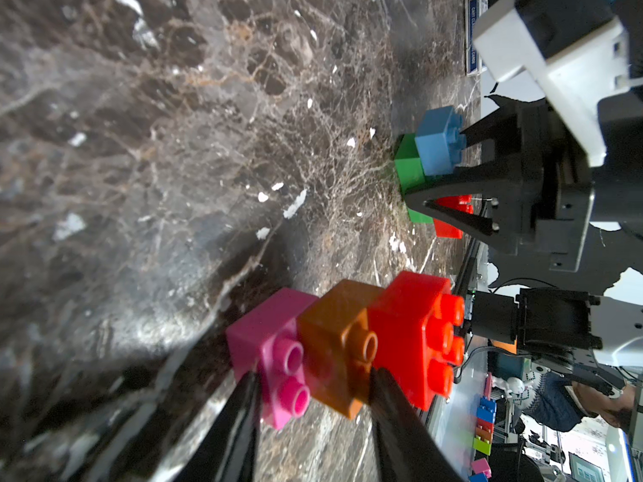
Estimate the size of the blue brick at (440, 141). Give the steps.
True size: about 4.5 cm
Opposite edges: (436, 109), (445, 174)
Size in the image = sqrt((445 - 436)^2 + (174 - 109)^2) = 66 px
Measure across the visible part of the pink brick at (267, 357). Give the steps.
True size: about 2.5 cm
Opposite edges: (230, 354), (302, 360)
Size in the image = sqrt((302 - 230)^2 + (360 - 354)^2) = 72 px
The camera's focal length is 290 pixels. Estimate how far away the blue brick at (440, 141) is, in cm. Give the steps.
Distance from the camera = focal length * true size / size in the image = 290 * 4.5 / 66 = 19.8 cm
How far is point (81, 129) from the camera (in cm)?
6.6
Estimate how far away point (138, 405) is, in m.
0.079
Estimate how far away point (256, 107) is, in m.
0.108
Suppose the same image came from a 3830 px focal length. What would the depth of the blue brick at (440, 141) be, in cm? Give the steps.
Distance from the camera = focal length * true size / size in the image = 3830 * 4.5 / 66 = 261.1 cm
